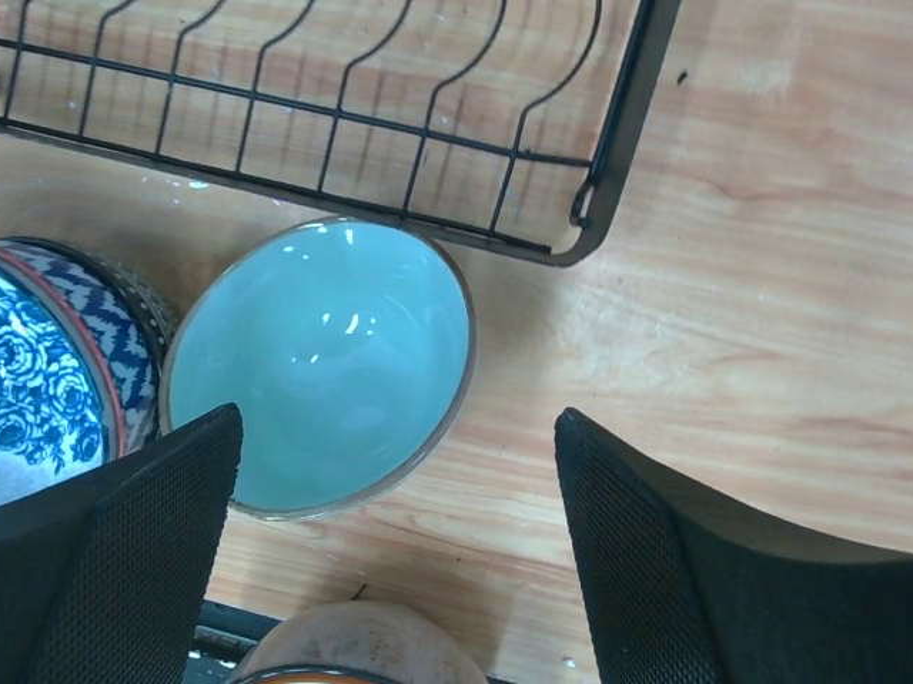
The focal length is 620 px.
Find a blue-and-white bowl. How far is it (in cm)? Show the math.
Pixel: (92, 299)
Edge pixels: (42, 246), (153, 421)
Size in the image = √((153 − 42)² + (421 − 246)²) = 207 px
True size ≈ 7.4 cm
Distance from the camera = focal length × true size ÷ size in the image = 620 × 7.4 ÷ 207 = 22.2 cm
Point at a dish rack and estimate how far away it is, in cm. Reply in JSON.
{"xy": [437, 117], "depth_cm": 25.7}
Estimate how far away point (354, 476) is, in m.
0.202
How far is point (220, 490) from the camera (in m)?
0.135
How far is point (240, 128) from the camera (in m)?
0.271
